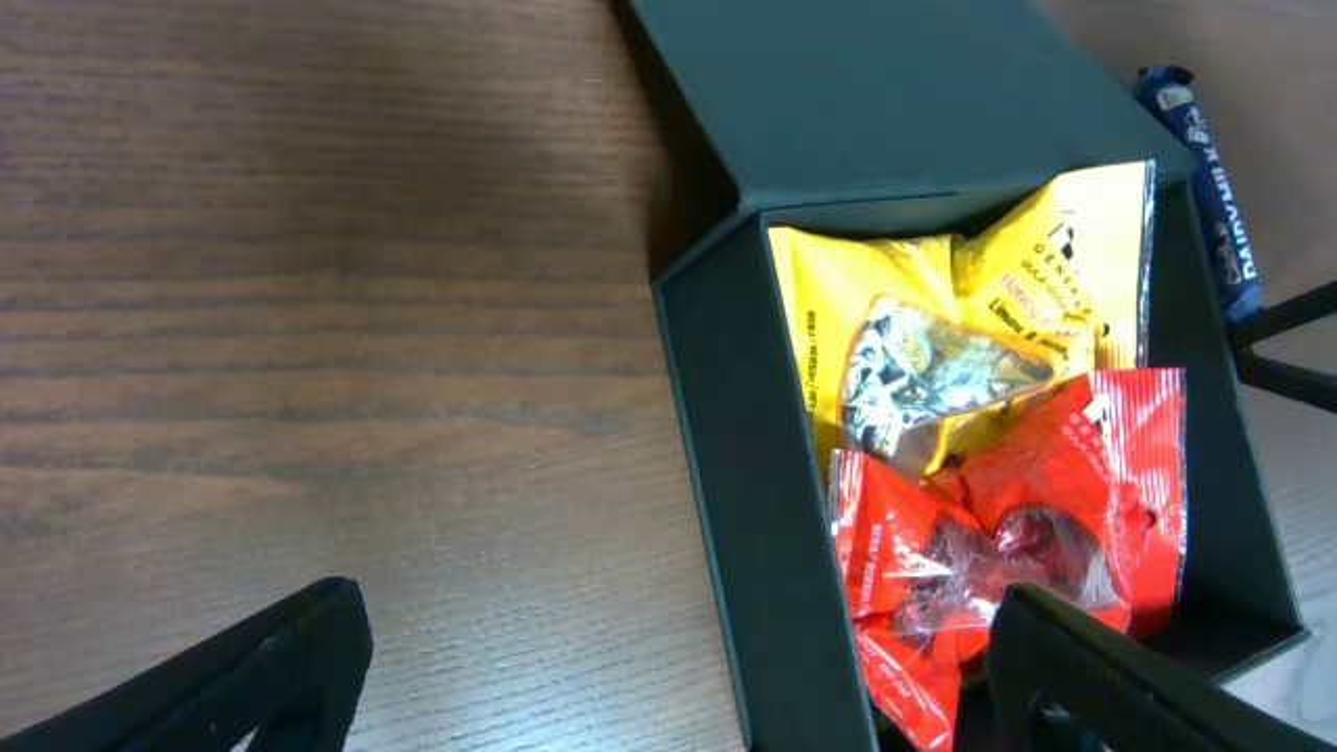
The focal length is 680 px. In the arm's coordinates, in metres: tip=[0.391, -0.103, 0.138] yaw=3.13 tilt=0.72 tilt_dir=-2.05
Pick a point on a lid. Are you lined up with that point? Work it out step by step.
Lid: at (865, 97)
Spot straight below the gripper: (512, 547)
Error right in the picture ≈ 0.102 m
Error up in the picture ≈ 0.153 m
Picture right, in the arm's axes = (cos(yaw), sin(yaw)) = (cos(3.13), sin(3.13)) = (-1.000, 0.012)
Picture up, in the arm's axes = (-sin(yaw), cos(yaw)) = (-0.012, -1.000)
Move = error right × picture right + error up × picture up = 0.102 × (-1.000, 0.012) + 0.153 × (-0.012, -1.000) = (-0.104, -0.152) m
New position = tip + move = (0.391, -0.103) + (-0.104, -0.152) = (0.287, -0.255) m
Length of the move = √((-0.104)² + (-0.152)²) = 0.184 m
Lined up (within 0.02 m)? 0.184 ≥ 0.02, so no
